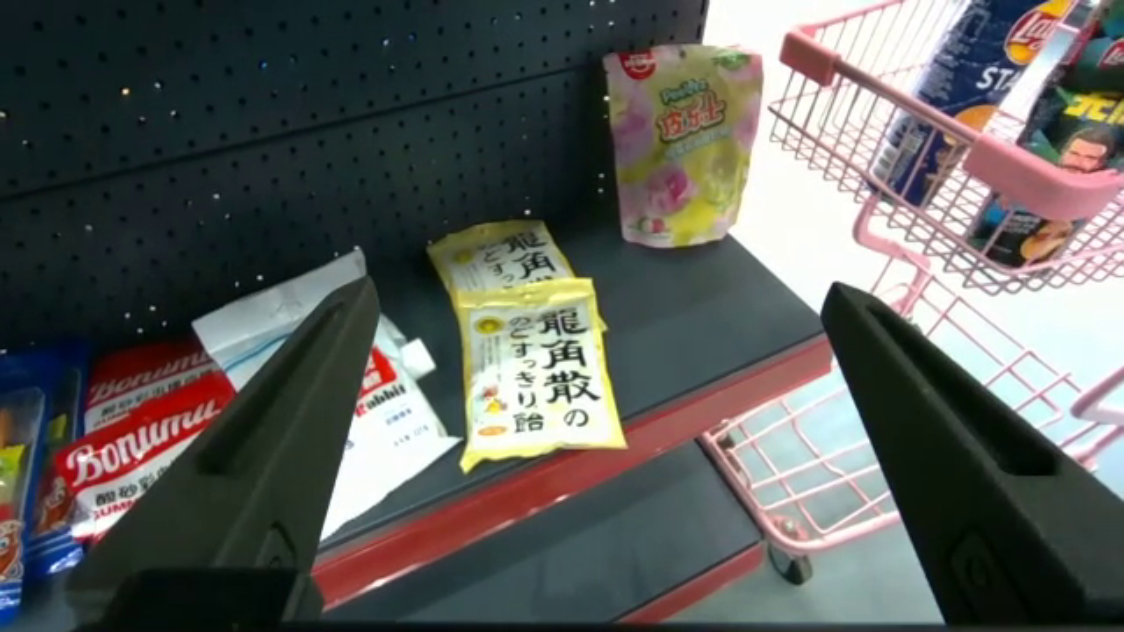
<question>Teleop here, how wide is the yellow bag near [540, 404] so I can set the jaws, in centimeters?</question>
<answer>12.2 cm</answer>
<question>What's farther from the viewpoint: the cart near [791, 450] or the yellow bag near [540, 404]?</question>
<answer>The cart</answer>
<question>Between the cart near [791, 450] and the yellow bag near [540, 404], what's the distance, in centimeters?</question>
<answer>73.8 cm</answer>
